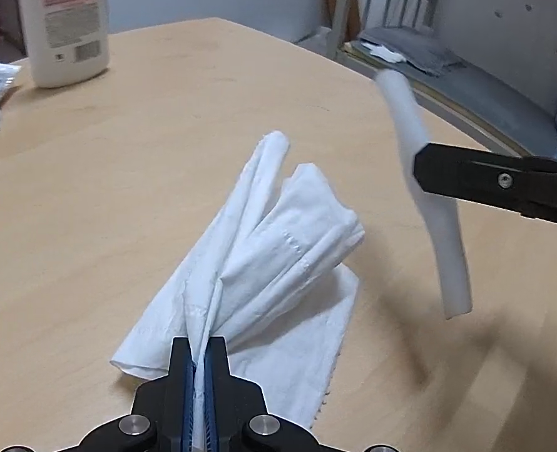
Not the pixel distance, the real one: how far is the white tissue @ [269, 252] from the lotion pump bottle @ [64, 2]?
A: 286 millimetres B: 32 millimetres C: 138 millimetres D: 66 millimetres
A: 286 millimetres
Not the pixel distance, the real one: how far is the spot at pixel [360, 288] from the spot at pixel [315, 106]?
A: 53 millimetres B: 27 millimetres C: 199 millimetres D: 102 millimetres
C: 199 millimetres
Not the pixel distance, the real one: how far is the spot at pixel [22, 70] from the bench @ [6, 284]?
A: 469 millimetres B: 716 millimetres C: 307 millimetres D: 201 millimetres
C: 307 millimetres
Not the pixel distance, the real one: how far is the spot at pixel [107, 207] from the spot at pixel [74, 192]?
27 millimetres
